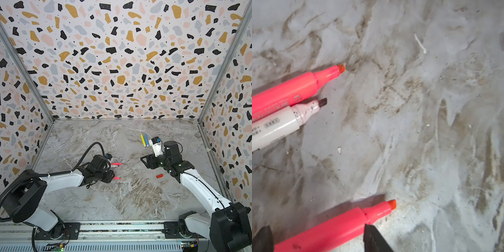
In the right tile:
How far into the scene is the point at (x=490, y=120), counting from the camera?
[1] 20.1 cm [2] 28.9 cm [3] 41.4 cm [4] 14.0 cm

1

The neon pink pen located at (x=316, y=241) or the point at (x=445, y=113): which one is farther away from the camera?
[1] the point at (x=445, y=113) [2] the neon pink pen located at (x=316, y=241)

1

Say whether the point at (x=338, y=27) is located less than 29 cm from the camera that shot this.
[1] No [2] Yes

2

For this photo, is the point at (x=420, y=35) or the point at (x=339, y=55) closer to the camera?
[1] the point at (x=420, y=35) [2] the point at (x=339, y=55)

2

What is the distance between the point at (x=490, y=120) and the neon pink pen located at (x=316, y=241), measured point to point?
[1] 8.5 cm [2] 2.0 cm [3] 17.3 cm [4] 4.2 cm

3

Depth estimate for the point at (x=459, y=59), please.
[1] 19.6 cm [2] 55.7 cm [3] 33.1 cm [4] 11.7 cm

1

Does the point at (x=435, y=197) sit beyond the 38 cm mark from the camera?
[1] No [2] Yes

1

